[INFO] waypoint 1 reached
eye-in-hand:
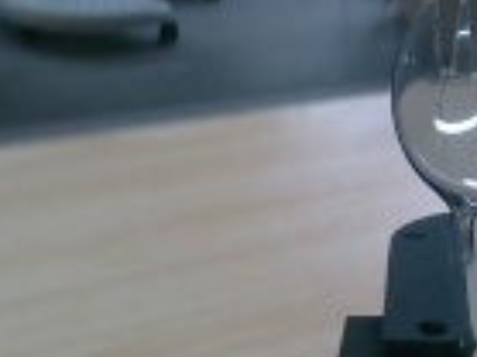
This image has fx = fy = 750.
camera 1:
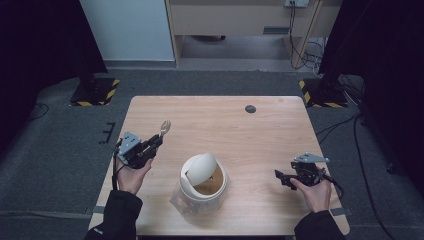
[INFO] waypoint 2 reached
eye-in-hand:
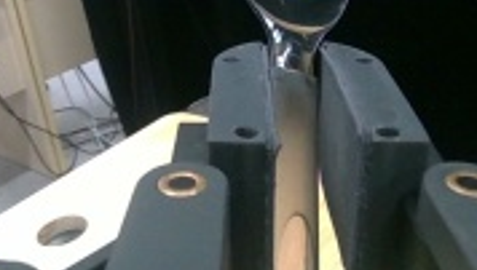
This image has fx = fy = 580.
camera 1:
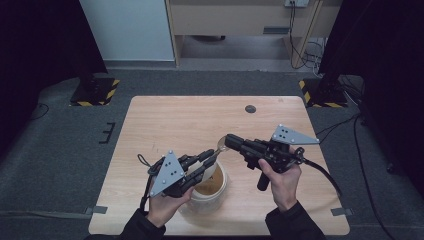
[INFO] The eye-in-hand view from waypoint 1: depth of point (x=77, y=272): 36 centimetres
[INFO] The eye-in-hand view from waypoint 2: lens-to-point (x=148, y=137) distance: 72 centimetres
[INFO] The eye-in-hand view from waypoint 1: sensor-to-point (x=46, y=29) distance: 195 centimetres
